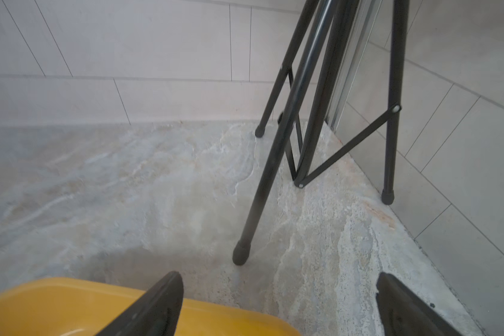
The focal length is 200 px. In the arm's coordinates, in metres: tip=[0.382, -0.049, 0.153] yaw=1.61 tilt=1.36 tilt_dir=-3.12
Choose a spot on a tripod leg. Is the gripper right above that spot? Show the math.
Tripod leg: at (248, 225)
Going straight down, the gripper lands: below the picture
Error right in the picture ≈ -0.026 m
Error up in the picture ≈ 0.086 m
Picture right, in the arm's axes = (cos(yaw), sin(yaw)) = (cos(1.61), sin(1.61)) = (-0.039, 0.999)
Picture up, in the arm's axes = (-sin(yaw), cos(yaw)) = (-0.999, -0.039)
Move = error right × picture right + error up × picture up = -0.026 × (-0.039, 0.999) + 0.086 × (-0.999, -0.039) = (-0.085, -0.029) m
Target = tip + move = (0.382, -0.049) + (-0.085, -0.029) = (0.297, -0.078) m
Distance to move = √((-0.085)² + (-0.029)²) = 0.090 m
Lined up (within 0.02 m)? 0.090 ≥ 0.02, so no
